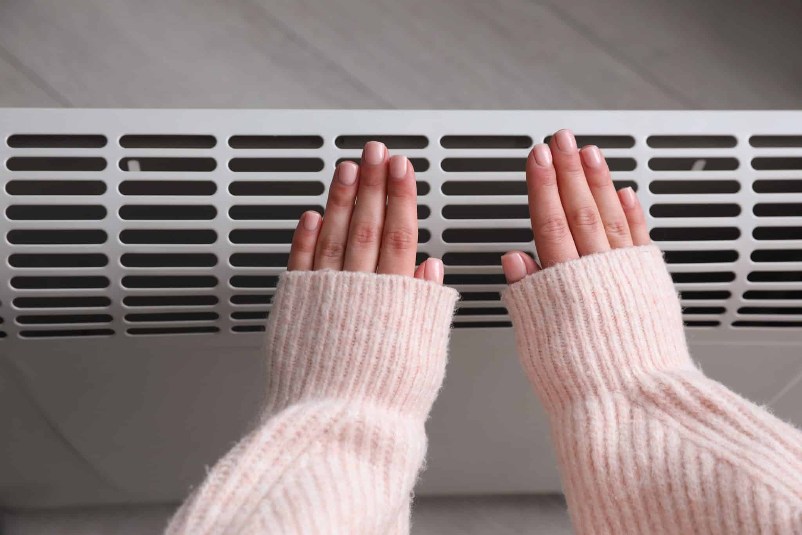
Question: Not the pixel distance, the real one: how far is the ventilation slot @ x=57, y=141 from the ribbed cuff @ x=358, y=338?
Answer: 0.204 meters or so.

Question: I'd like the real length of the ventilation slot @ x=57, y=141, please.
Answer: 0.056 meters end to end.

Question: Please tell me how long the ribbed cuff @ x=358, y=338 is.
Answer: I'd put the ribbed cuff @ x=358, y=338 at 0.104 meters.

